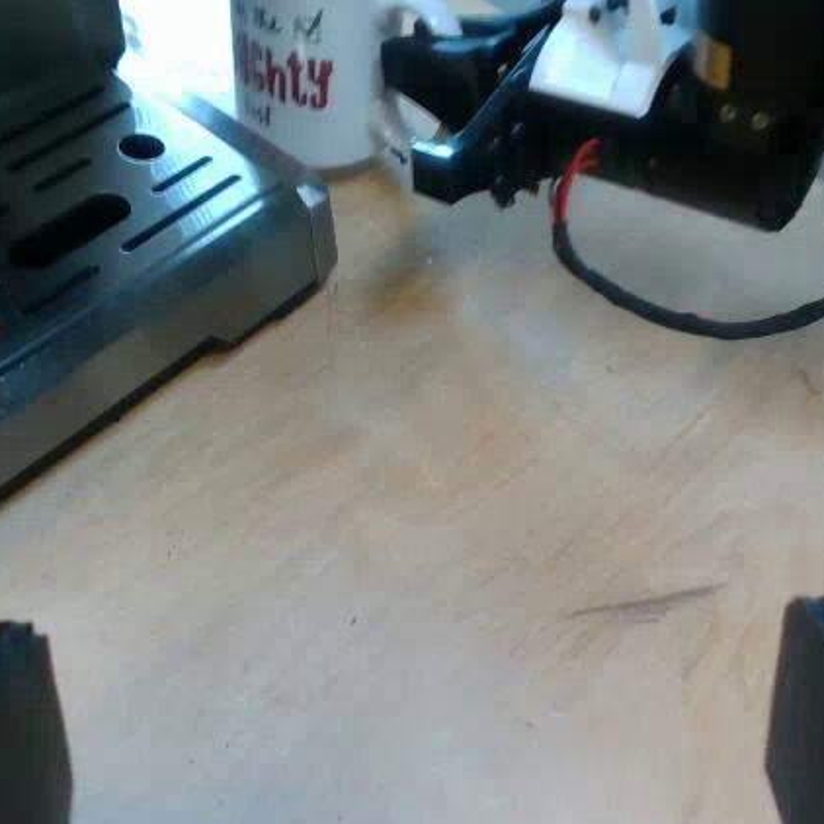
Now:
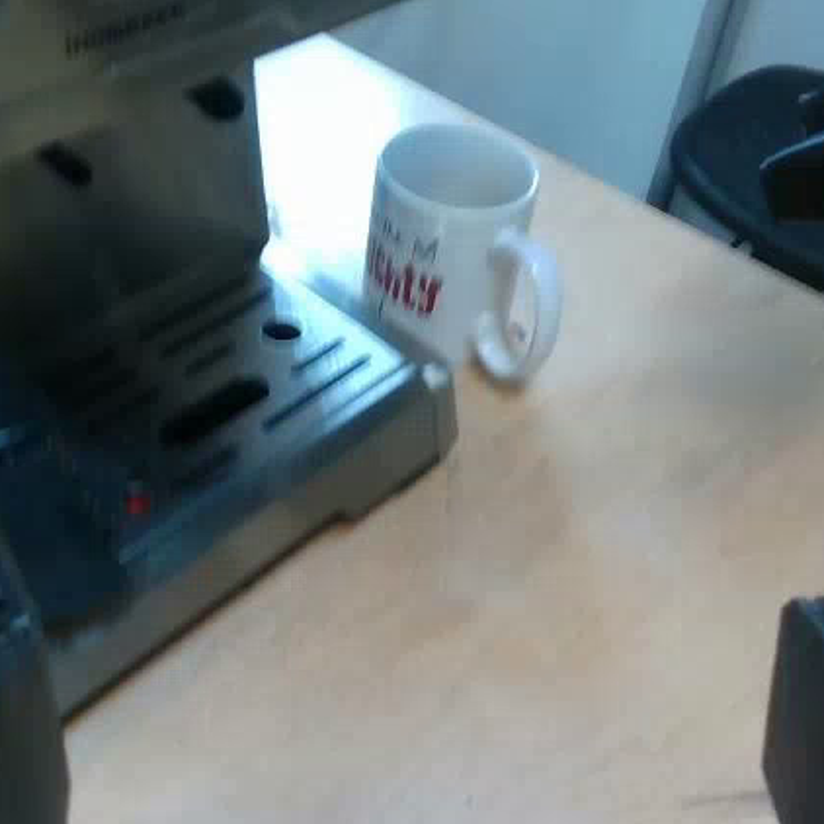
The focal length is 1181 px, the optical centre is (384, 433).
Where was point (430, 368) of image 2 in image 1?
[304, 188]
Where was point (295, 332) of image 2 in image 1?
[156, 150]
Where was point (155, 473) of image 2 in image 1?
[4, 295]
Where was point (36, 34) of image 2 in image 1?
out of view
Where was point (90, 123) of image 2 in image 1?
out of view
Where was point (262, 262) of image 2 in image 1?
[117, 69]
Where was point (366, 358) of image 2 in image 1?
[233, 178]
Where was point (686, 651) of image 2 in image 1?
[571, 469]
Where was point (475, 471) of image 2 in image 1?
[356, 296]
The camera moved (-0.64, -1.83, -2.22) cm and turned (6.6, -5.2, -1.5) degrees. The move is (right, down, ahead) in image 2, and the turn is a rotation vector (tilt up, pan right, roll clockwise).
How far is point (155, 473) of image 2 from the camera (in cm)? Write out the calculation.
Same point in image 1: (4, 295)
Lens distortion: small
Corrected for the turn = (4, 295) rotated by (-6.6, 5.2, 1.5) degrees = (123, 425)
Parallax in y = 425 - 473 = -48 px
Pixels from centre = 425 - 433 = -8 px
Depth = (focal length * move down - pixels from centre * move ahead) / parallax = (1181 * (-1.83) - (-8) * (-2.22)) / (-48) = (-2161.23 - 17.76) / (-48) = -2178.99 / (-48) = 45.4 cm
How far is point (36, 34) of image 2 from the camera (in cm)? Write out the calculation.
Same point in image 1: out of view, so can't triangulate
Estimated depth: about 28.6 cm
